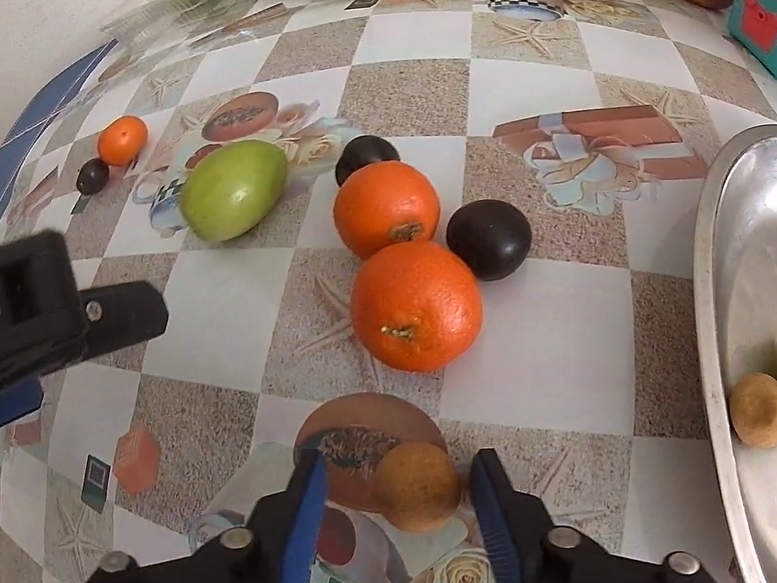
- Grasp planning: width of the smaller brown fruit near 417,485, in millimetres? Number only.
= 24
- Estimate the camera's range to the smaller brown fruit near 417,485. Give it in millimetres. Number only.
= 111
